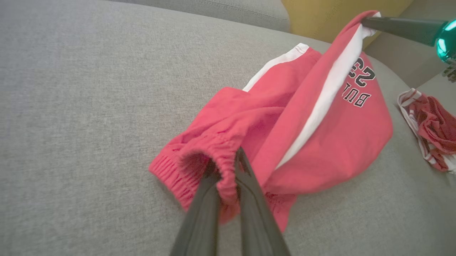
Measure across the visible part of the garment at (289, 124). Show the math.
Real span ≈ 14.2 cm
Opposite edges: (253, 76), (334, 185)
Span in pixels = √((334 − 253)² + (185 − 76)²) = 136 px
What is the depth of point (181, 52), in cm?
20.1
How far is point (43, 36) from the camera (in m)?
0.159
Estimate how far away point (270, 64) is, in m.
0.233
